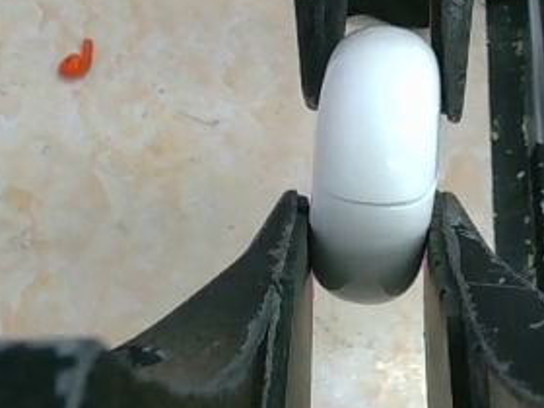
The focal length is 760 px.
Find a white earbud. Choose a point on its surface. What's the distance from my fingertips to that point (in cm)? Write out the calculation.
Where the fingertips would meet: pixel (374, 213), depth ≈ 14.9 cm
White earbud: pixel (379, 113), depth ≈ 12.1 cm
Forward = object depth − fingertip depth = 12.1 − 14.9 = -2.8 cm
Right of the fingertips ≈ 0.1 cm
Down from the fingertips ≈ -1.9 cm
Straight-line distance = √(forward² + right² + down²) = √((-2.8)² + 0.1² + (-1.9)²) = 3.4 cm
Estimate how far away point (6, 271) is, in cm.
39.7
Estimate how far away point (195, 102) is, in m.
0.48
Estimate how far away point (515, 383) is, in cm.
6.4
